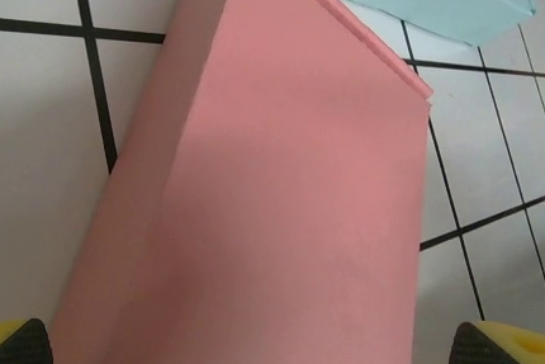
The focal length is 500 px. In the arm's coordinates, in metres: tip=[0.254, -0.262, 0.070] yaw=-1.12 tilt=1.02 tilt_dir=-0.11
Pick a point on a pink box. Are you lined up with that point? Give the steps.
Pink box: at (271, 260)
Going straight down, the gripper lands at: (185, 343)
Gap right in the image ≈ 0.024 m
Gap up in the image ≈ 0.020 m
Image right, in the arm's axes = (cos(yaw), sin(yaw)) = (cos(-1.12), sin(-1.12)) = (0.436, -0.900)
Image up, in the arm's axes = (-sin(yaw), cos(yaw)) = (0.900, 0.436)
Move = gap right × image right + gap up × image up = 0.024 × (0.436, -0.900) + 0.020 × (0.900, 0.436) = (0.028, -0.013) m
Target = tip + move = (0.254, -0.262) + (0.028, -0.013) = (0.282, -0.275) m
Distance to move = √(0.028² + (-0.013)²) = 0.031 m
Lined up (within 0.02 m)? 0.031 ≥ 0.02, so no
